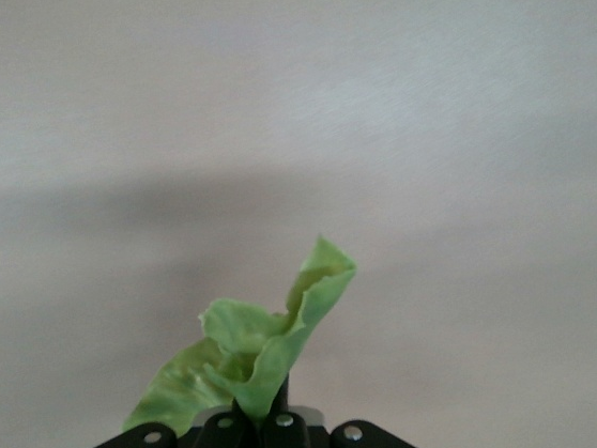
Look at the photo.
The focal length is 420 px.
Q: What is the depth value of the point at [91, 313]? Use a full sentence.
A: In camera coordinates, the point at [91, 313] has a depth of 243 millimetres.
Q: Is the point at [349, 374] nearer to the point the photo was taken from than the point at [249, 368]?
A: No
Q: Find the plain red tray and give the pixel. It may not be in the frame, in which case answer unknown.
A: unknown
